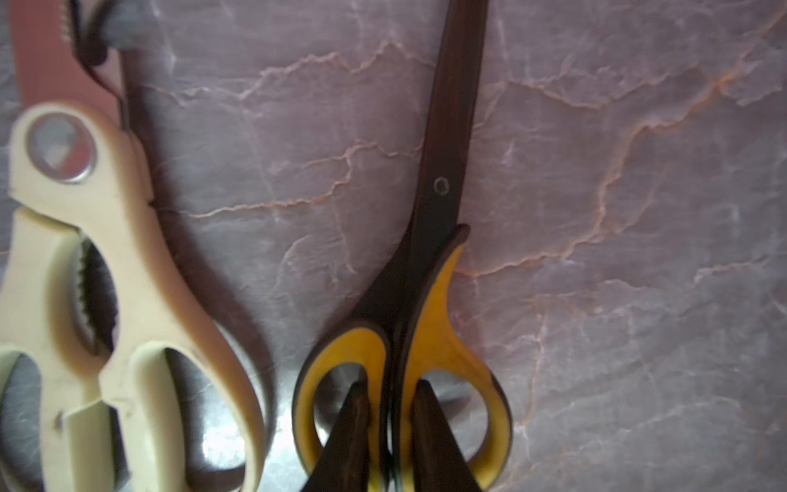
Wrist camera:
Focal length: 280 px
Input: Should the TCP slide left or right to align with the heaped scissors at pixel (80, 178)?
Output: left
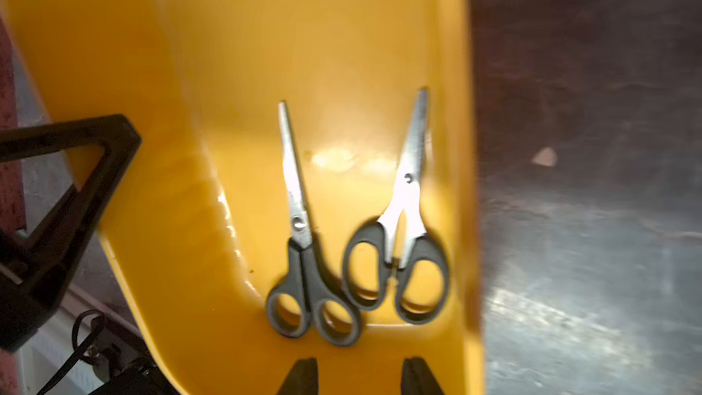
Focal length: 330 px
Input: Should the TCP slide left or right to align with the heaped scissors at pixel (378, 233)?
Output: right
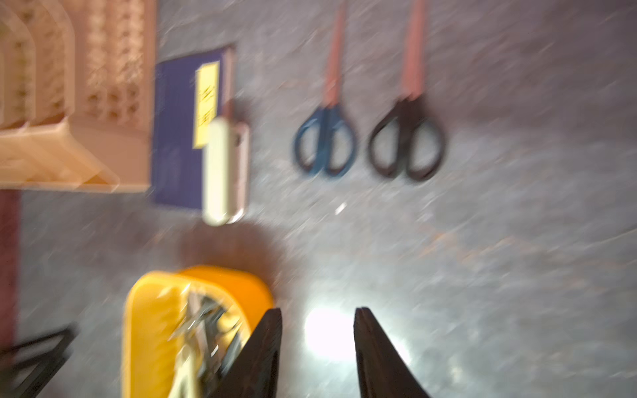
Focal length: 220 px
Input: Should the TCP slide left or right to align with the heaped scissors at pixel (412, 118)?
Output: right
